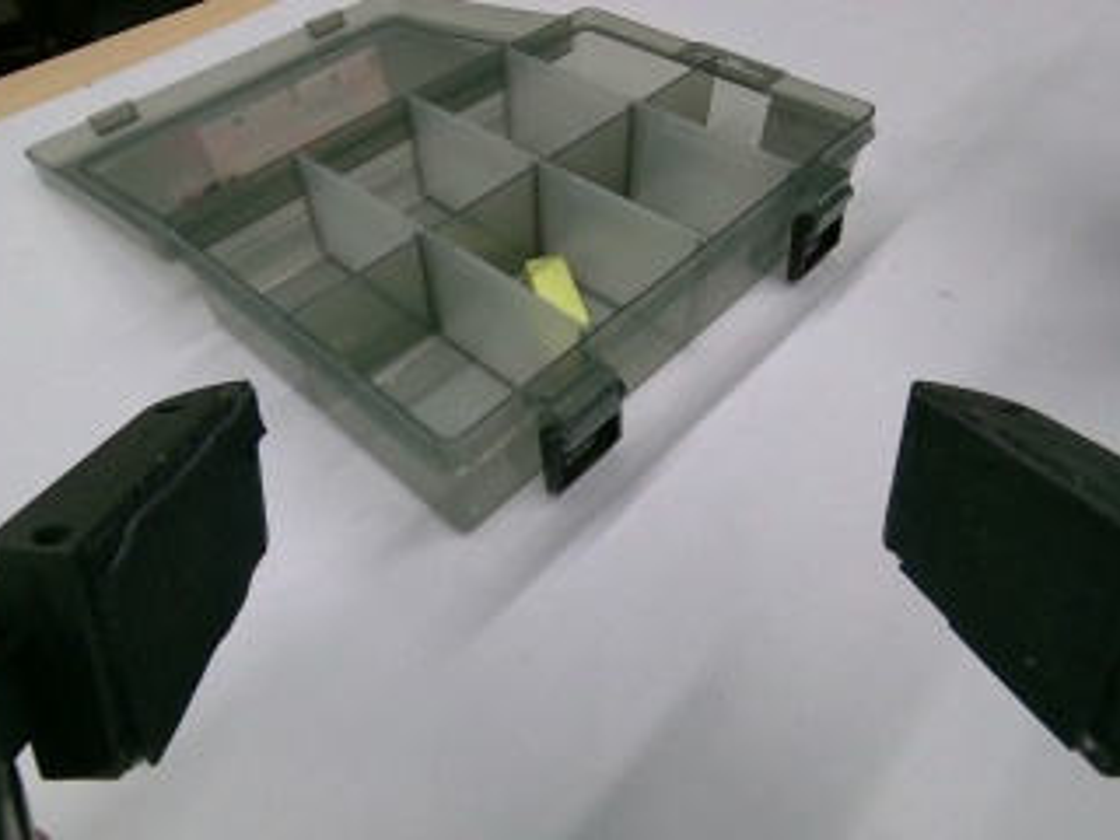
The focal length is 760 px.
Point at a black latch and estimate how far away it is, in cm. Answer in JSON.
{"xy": [582, 414], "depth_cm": 19.0}
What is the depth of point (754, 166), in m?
0.242
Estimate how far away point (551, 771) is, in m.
0.162
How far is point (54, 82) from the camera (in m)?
0.392
